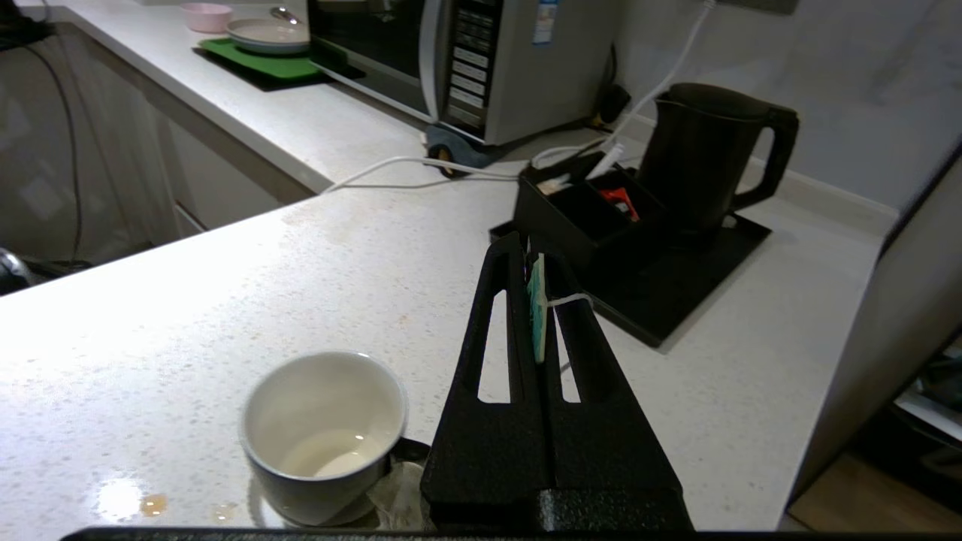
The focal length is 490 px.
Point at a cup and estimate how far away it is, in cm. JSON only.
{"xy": [325, 408], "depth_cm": 31.6}
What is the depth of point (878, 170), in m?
0.76
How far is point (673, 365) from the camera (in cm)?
48.4
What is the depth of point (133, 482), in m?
0.33
